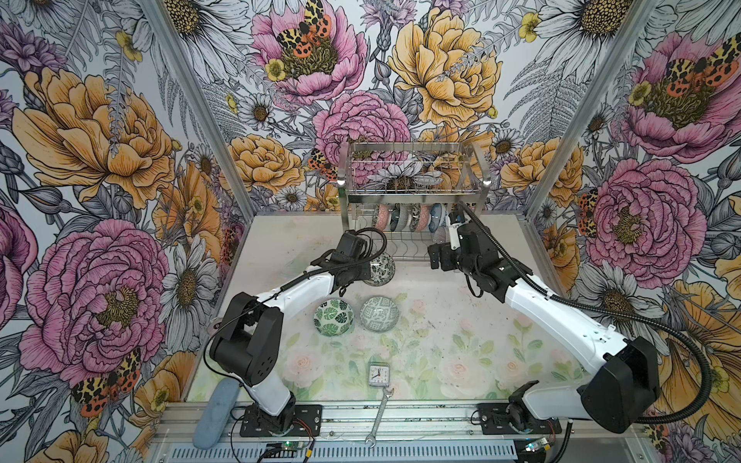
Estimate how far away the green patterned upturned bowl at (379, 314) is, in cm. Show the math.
True size ≈ 11.5 cm
Edges: (379, 295), (379, 333)
Apparent size = 333 − 295 = 38 px
Focal length ≈ 290 px
Depth = focal length × true size / apparent size = 290 × 11.5 / 38 = 87.8 cm
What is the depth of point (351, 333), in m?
0.902
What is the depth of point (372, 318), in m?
0.924
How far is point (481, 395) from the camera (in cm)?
80.1
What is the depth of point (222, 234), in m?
1.046
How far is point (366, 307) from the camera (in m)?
0.916
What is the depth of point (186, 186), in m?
0.852
